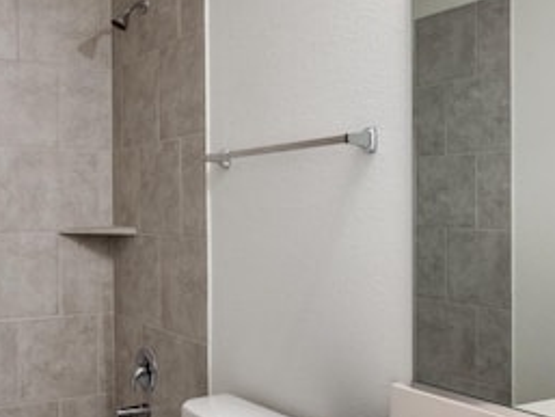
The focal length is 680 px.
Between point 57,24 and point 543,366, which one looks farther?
point 57,24

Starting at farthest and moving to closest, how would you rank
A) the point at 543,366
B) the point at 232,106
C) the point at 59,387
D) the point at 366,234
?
1. the point at 59,387
2. the point at 232,106
3. the point at 366,234
4. the point at 543,366

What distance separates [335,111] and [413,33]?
258mm

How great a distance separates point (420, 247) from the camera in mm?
1456

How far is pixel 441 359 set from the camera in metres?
1.42

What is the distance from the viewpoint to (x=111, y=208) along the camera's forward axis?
276 cm

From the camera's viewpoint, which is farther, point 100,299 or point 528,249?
point 100,299

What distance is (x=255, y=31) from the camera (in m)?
1.91

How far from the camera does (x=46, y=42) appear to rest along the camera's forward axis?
263 centimetres

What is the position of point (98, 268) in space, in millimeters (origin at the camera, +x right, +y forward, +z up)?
(-752, 2722, -253)

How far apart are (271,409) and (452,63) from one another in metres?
0.99

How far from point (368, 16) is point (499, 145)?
43 cm

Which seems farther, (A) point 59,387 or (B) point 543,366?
(A) point 59,387

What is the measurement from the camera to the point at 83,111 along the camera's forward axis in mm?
2715

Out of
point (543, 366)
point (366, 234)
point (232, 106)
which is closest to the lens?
point (543, 366)

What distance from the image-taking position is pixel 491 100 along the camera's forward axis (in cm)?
138

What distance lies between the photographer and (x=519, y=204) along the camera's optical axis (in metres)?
1.34

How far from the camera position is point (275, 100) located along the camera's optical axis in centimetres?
183

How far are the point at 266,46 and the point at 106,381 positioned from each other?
1602 millimetres

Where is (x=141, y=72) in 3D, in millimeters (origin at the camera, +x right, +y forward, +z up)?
(-520, 2513, 511)

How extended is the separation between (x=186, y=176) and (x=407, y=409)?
1.09 meters

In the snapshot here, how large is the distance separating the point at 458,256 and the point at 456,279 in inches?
1.9

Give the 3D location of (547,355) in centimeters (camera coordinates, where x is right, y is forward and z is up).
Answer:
(46, 129, -26)
